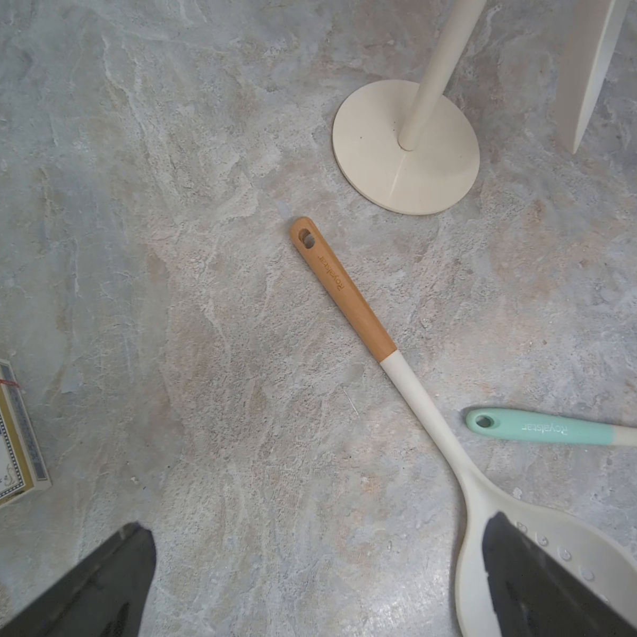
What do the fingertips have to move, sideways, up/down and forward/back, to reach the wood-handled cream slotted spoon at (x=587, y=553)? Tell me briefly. Estimate: 0.189 metres right, 0.156 metres down and 0.096 metres forward.
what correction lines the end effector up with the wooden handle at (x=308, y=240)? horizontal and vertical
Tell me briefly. Slide 0.010 metres left and 0.023 metres up.
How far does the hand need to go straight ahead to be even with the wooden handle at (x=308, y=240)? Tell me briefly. 0.219 metres.
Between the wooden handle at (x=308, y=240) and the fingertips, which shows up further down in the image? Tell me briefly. The fingertips are further down in the image.
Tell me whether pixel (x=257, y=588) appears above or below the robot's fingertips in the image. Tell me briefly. Pixel (x=257, y=588) appears below the robot's fingertips in the image.
